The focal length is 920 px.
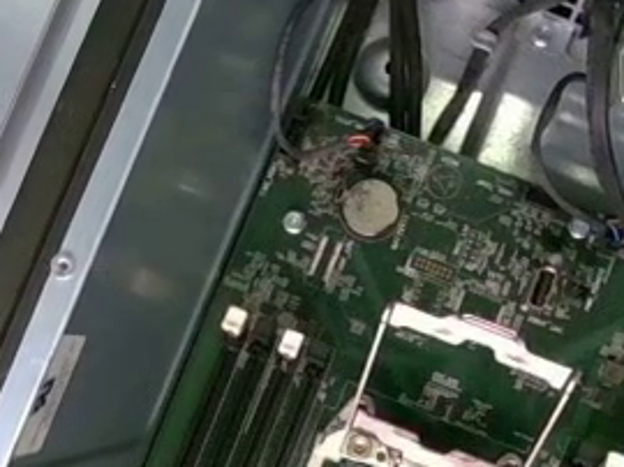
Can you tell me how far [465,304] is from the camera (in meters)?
0.318

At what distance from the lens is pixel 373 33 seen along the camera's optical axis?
35.1cm

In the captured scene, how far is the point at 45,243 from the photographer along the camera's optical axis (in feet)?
0.593

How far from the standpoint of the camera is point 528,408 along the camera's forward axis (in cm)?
31.1

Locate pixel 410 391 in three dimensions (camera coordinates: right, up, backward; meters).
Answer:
(0.035, -0.055, -0.315)

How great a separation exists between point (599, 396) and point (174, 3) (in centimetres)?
20.4

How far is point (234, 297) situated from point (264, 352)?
2.2cm

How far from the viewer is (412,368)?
316mm

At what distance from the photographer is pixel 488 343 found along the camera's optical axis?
315 mm

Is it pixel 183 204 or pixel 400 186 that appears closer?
pixel 183 204

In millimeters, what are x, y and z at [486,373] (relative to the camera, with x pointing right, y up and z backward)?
(61, -49, -314)

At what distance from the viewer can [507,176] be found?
323mm

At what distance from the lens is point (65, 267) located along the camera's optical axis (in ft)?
0.591

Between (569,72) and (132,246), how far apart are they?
0.187 m

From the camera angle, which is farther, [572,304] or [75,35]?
[75,35]

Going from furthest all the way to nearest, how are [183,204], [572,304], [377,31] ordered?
[377,31] > [572,304] > [183,204]

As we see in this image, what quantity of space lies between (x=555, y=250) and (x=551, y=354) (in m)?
0.037

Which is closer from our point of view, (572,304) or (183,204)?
(183,204)

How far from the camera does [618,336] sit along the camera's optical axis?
311 mm

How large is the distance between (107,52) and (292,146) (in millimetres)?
150

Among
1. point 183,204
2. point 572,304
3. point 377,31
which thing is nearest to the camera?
point 183,204

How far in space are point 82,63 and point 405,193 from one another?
0.534 feet

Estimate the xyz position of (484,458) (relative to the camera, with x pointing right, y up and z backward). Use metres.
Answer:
(0.060, -0.078, -0.308)
